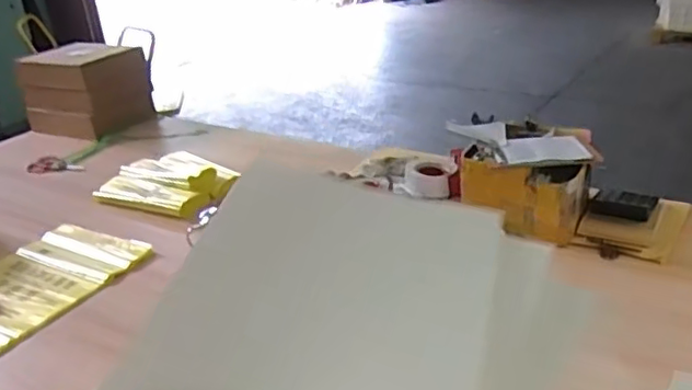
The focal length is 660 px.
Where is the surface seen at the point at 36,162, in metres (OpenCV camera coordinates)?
(-0.928, -0.097, 1.985)

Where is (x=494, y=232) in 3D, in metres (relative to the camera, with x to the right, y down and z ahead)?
(0.143, 0.037, 0.640)

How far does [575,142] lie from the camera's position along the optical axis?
1.333 m

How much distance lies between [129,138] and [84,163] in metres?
0.167

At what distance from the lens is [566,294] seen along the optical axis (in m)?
0.563

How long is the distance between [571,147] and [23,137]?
167.5 centimetres

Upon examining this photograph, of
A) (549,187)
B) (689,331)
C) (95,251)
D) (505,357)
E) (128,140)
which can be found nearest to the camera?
(505,357)

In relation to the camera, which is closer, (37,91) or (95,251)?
(95,251)

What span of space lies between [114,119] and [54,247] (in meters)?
0.863

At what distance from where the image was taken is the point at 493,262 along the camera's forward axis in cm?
60.8

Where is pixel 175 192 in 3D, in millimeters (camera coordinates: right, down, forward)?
(-428, -7, 1664)

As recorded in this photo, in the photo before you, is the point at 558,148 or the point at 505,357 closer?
the point at 505,357

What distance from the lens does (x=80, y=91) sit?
2.174m

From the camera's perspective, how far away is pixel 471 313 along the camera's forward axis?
0.566m

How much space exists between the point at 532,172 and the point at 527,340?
31.98 inches

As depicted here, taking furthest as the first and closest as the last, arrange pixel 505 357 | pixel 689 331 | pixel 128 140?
pixel 128 140
pixel 689 331
pixel 505 357

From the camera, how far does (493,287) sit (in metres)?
0.580

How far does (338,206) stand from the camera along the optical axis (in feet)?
2.211

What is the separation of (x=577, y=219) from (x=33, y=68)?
1.874 metres

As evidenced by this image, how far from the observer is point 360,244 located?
0.641m

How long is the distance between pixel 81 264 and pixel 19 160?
0.733 metres

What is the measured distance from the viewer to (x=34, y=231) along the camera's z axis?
1729mm

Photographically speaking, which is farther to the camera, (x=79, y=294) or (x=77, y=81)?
(x=77, y=81)
